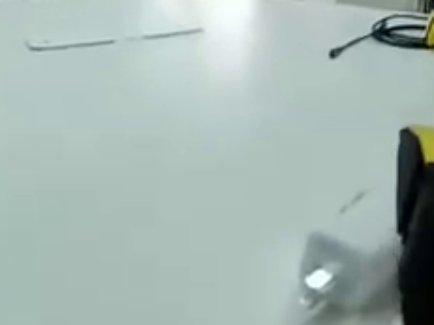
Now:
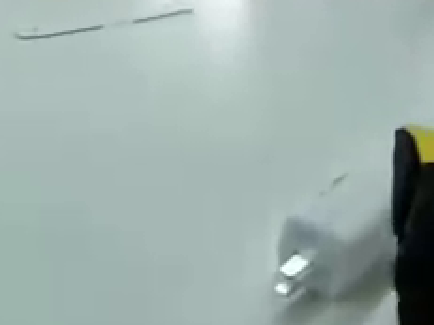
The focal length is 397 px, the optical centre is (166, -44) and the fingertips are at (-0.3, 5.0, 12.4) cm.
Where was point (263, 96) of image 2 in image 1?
[277, 116]
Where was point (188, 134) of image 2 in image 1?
[202, 150]
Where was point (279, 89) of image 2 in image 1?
[292, 109]
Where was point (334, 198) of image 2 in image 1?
[354, 214]
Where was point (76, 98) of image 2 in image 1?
[87, 111]
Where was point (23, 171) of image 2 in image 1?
[32, 181]
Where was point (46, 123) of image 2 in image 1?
[56, 134]
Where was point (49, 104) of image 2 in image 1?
[60, 115]
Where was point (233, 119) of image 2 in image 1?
[247, 137]
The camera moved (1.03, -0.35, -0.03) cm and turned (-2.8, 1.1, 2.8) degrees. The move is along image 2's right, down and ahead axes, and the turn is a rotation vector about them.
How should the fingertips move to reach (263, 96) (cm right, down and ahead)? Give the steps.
Match in image 1: (277, 116)
Lens distortion: too large to triangulate
Depth ≈ 31.1 cm
Right of the camera ≈ 8.2 cm
Down from the camera ≈ 11.8 cm
Offset = (right, down, depth) - fingertips = (8.2, 11.8, 31.1) - (-0.3, 5.0, 12.4) = (8.5, 6.8, 18.7) cm
Between the fingers? no
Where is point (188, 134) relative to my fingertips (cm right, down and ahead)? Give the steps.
Match in image 1: (202, 150)
Lens distortion: too large to triangulate
Depth ≈ 25.9 cm
Right of the camera ≈ 1.6 cm
Down from the camera ≈ 12.5 cm
Offset = (right, down, depth) - fingertips = (1.6, 12.5, 25.9) - (-0.3, 5.0, 12.4) = (1.9, 7.5, 13.5) cm
Between the fingers? no
